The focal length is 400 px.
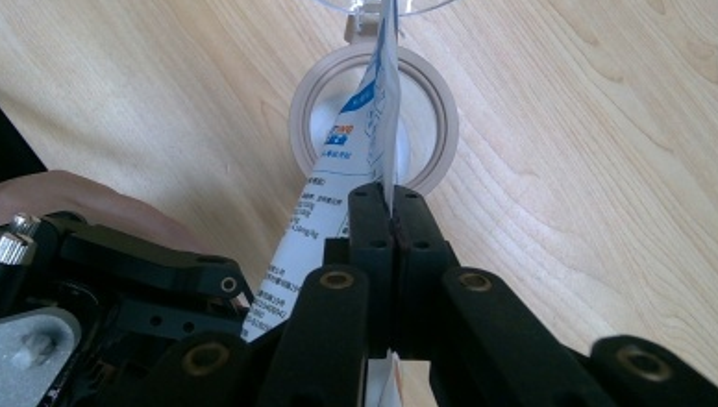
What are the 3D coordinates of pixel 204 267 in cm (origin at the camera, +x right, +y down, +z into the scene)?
(-4.5, 1.9, 11.5)

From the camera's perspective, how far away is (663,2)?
300mm

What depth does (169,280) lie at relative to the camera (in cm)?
10.9

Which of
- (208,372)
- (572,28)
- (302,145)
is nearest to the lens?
(208,372)

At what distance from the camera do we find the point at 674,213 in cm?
30.0

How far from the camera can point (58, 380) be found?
108 millimetres

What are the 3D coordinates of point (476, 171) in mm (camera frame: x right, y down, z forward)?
(82, -23, 285)

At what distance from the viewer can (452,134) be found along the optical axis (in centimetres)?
18.8

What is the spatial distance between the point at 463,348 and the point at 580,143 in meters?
0.276

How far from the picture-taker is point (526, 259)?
0.946ft

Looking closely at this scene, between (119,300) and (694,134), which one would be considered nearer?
(119,300)

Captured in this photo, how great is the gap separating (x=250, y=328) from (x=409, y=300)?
64 millimetres

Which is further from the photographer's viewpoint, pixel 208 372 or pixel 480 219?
pixel 480 219

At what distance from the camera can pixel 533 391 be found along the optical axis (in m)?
0.050

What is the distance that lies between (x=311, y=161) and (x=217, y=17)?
15.4 cm

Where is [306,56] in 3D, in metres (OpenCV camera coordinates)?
(-0.036, -0.100, 0.273)

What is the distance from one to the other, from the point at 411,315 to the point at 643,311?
0.296 meters

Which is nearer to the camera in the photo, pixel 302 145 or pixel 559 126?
pixel 302 145

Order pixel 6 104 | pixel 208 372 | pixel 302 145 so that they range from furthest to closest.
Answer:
pixel 6 104, pixel 302 145, pixel 208 372

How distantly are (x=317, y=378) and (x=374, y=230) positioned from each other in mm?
42

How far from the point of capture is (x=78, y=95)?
257mm

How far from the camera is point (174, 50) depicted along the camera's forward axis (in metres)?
0.263

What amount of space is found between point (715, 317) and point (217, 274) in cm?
36.4
